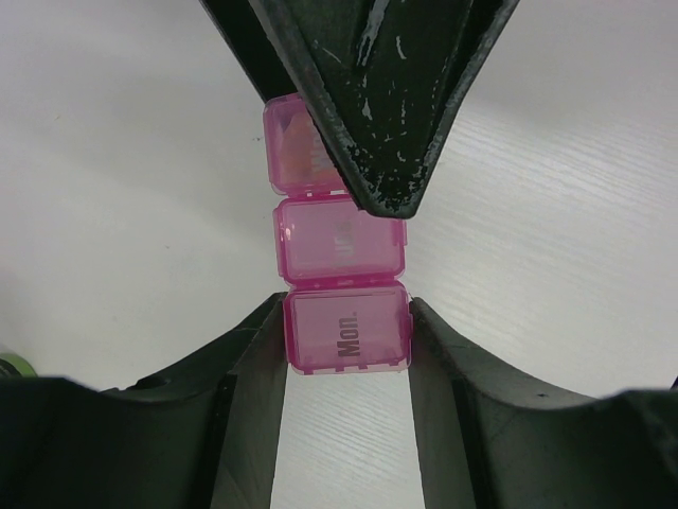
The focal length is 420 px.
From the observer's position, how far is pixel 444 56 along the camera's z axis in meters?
0.078

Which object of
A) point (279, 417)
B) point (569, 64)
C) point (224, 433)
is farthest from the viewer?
point (569, 64)

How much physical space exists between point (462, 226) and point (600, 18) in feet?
0.427

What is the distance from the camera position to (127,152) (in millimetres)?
258

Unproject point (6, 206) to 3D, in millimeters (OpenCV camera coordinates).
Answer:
(-224, -33, 272)

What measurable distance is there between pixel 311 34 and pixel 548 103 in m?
0.198

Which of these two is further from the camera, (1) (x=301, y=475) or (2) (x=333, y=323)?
(1) (x=301, y=475)

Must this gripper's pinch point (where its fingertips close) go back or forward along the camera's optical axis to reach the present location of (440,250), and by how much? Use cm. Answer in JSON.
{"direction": "forward", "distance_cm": 8.6}

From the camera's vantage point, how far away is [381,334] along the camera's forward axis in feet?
0.417

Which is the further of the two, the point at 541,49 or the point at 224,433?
the point at 541,49

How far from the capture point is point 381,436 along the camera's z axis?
0.247 metres

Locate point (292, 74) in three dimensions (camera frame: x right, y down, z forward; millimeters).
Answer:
(-9, -32, 72)

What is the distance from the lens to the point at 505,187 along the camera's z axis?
229 mm

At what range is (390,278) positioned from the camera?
129 mm

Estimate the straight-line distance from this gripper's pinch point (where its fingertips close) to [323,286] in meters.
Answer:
0.022

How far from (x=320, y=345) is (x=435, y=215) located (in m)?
0.132

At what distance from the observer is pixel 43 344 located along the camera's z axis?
10.81 inches

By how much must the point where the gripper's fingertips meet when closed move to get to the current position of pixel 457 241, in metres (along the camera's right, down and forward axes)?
(0.063, -0.027, 0.085)

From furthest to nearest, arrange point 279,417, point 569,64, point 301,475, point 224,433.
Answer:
point 301,475 → point 569,64 → point 279,417 → point 224,433

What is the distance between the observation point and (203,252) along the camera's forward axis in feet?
0.837

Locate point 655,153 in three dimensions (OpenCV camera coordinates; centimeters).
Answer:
(16.5, -5.4, 21.7)

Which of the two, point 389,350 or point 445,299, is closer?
point 389,350

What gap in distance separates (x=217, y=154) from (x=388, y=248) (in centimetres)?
16.4

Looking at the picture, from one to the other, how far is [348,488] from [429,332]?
0.622 ft

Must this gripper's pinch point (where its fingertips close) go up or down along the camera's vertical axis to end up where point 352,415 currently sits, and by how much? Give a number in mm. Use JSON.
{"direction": "down", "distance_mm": 77}

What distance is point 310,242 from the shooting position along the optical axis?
0.415ft

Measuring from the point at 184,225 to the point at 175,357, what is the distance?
84 mm
